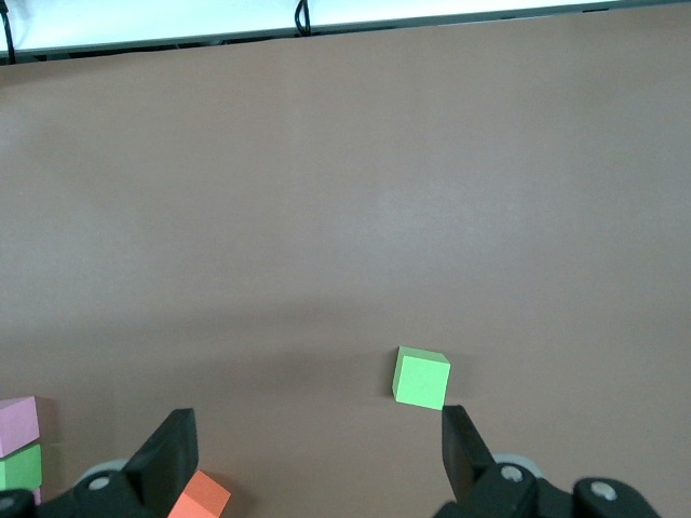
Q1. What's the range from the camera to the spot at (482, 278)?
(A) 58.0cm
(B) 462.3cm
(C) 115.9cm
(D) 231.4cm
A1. (A) 58.0cm

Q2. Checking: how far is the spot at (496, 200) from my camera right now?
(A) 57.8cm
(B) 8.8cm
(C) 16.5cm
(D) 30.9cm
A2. (A) 57.8cm

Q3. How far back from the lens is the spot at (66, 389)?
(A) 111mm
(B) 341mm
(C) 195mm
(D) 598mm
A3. (D) 598mm

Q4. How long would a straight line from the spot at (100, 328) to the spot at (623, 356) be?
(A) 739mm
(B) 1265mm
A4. (A) 739mm

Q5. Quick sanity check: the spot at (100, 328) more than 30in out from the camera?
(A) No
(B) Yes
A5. (A) No

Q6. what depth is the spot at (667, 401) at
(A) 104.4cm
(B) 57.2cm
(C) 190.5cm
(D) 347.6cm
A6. (B) 57.2cm

